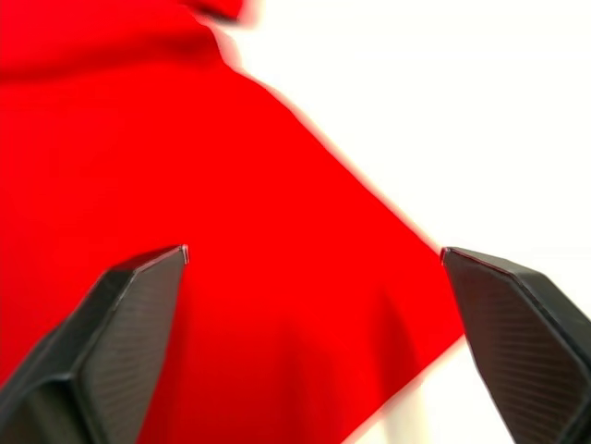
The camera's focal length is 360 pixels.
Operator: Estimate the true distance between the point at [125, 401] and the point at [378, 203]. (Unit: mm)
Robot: 126 mm
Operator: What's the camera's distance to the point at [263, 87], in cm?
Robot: 20.4 cm
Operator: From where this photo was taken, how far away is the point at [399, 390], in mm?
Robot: 117 mm
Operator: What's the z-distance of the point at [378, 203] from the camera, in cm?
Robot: 16.3 cm
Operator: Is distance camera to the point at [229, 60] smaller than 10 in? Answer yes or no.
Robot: Yes
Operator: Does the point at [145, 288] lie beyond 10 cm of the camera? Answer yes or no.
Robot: No
